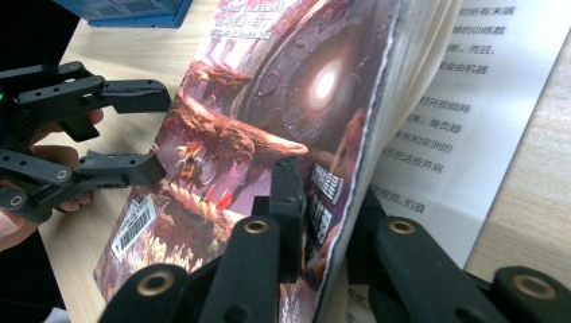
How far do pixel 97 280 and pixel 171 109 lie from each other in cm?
12.5

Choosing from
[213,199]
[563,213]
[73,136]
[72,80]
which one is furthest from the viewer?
[73,136]

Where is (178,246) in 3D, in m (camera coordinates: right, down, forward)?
(-0.056, 0.045, 0.153)

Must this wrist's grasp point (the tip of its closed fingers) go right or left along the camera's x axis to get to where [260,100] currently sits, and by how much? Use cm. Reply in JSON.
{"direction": "left", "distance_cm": 2.1}

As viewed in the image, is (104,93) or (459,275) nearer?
(459,275)

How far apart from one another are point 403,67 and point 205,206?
0.12m

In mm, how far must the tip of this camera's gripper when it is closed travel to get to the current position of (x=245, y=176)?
36

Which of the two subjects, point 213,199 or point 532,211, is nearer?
point 532,211

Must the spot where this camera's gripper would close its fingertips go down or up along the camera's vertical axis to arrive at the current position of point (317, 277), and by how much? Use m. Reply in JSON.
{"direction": "down", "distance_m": 0.023}

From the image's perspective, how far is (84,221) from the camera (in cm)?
24.2

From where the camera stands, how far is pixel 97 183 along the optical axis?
164 mm

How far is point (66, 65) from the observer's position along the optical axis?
0.656ft

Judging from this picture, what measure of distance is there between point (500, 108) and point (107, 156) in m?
0.18

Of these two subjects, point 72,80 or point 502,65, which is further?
point 72,80

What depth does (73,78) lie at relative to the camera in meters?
0.20

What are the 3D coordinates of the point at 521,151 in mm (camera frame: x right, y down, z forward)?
(70, -3, 86)

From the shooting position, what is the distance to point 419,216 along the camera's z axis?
0.320ft

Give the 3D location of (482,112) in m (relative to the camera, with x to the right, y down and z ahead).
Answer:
(0.065, -0.016, 0.095)

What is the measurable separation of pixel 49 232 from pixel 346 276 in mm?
319

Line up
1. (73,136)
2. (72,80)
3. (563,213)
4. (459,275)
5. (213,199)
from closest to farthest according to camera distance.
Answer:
(459,275), (563,213), (213,199), (72,80), (73,136)

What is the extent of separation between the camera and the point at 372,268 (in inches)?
2.78

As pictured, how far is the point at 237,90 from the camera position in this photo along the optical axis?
0.16m

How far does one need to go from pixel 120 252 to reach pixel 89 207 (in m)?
0.08

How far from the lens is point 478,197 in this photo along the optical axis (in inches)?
3.52

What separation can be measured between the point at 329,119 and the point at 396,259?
0.157 feet

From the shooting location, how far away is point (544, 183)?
0.08m

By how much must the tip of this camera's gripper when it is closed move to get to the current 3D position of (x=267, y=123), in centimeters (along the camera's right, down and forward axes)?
(-1.7, -2.3, 1.7)
